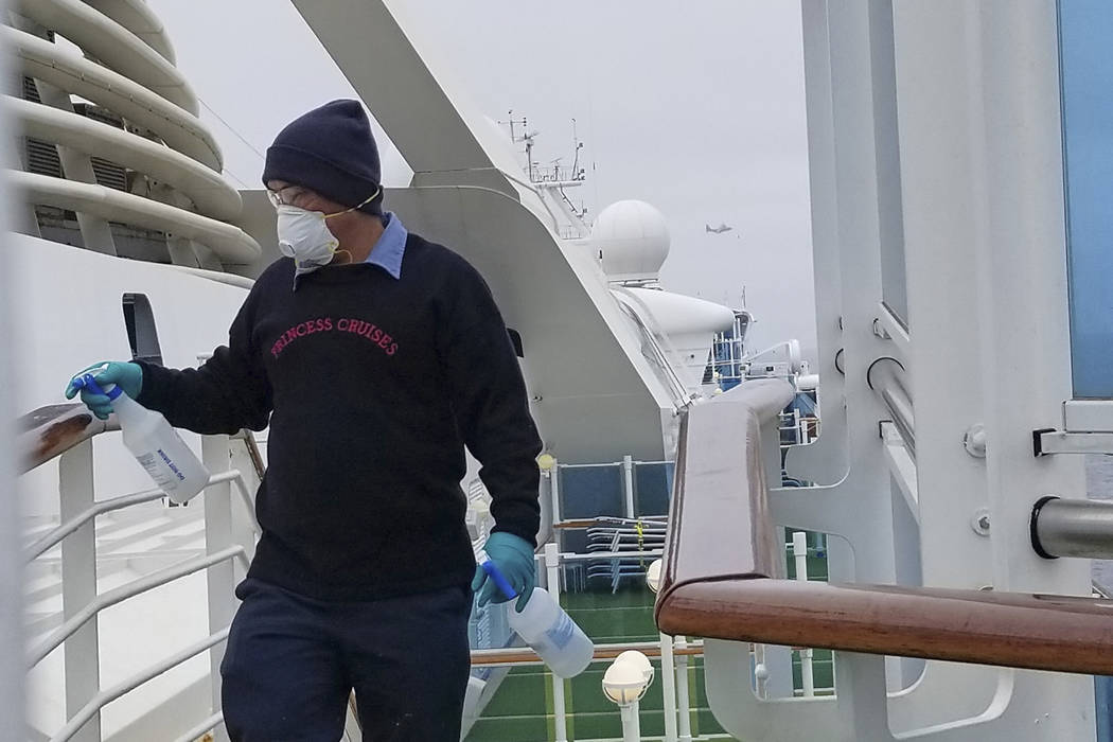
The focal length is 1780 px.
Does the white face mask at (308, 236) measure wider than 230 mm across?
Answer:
No
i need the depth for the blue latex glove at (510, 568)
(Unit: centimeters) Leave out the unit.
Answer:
276.0
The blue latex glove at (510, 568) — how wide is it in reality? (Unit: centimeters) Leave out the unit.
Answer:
9.5
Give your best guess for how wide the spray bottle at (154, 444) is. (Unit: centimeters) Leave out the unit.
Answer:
7.9
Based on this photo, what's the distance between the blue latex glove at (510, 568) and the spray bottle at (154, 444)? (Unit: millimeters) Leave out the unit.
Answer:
636
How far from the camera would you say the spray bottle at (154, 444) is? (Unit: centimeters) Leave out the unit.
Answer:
291.4
